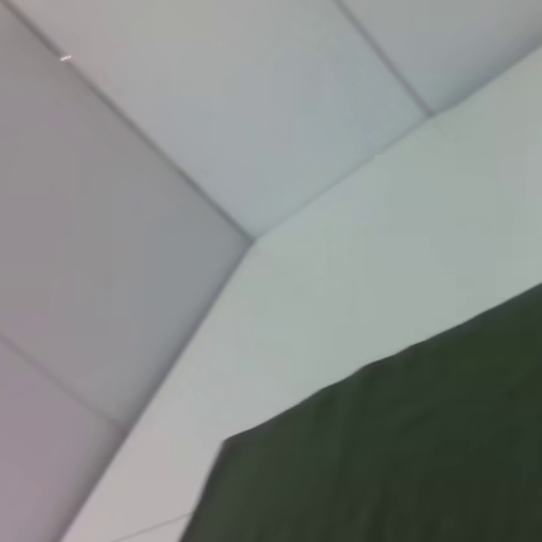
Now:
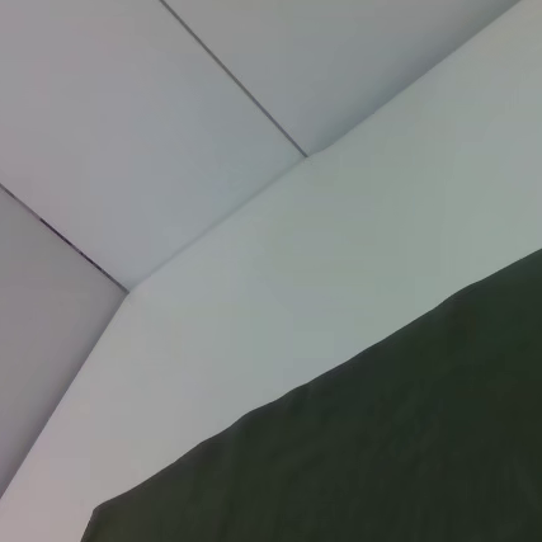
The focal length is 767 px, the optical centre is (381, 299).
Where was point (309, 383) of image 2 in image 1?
[424, 342]
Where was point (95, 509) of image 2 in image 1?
[223, 441]
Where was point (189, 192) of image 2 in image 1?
[314, 149]
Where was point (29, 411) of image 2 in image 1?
[163, 348]
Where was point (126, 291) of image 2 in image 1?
[251, 241]
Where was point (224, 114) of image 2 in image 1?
[351, 74]
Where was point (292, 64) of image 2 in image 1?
[421, 25]
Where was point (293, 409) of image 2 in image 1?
[409, 365]
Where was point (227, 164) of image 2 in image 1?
[352, 123]
